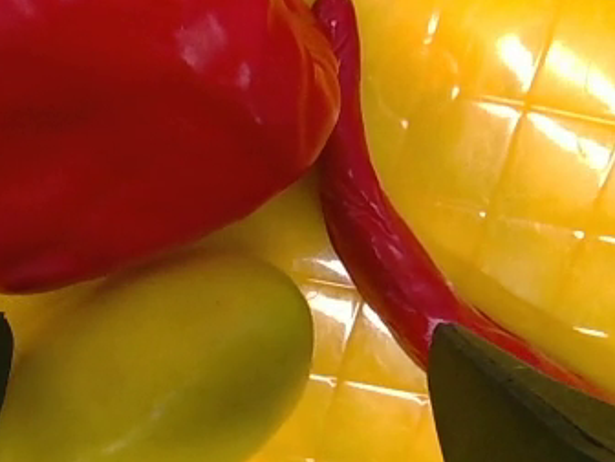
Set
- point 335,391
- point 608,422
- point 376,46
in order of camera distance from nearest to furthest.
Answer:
point 608,422, point 376,46, point 335,391

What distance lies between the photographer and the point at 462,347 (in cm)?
12.8

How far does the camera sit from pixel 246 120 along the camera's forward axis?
4.51 inches

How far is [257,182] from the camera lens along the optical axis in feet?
0.403

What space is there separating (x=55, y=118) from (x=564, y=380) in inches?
5.46

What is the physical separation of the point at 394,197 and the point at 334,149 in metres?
0.026

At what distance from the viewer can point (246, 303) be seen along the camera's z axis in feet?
0.463

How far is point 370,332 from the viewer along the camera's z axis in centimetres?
19.5

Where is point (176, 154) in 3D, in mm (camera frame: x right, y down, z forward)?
(-22, -12, 117)

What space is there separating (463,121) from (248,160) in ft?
0.252

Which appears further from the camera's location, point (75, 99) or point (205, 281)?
point (205, 281)

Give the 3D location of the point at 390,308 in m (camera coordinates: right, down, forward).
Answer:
(0.019, 0.018, 0.172)

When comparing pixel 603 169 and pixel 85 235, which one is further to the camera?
pixel 603 169

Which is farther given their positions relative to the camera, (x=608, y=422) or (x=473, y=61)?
(x=473, y=61)

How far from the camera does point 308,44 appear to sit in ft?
0.401

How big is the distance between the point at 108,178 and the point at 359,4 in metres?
0.080

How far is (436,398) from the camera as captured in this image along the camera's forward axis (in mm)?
143

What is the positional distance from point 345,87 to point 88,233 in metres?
0.070

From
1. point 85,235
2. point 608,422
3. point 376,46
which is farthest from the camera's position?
point 376,46

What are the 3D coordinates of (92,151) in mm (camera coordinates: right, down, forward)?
(-35, -13, 115)

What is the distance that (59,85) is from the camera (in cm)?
10.9

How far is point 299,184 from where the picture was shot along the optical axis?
7.07 inches

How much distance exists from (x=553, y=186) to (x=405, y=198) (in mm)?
37
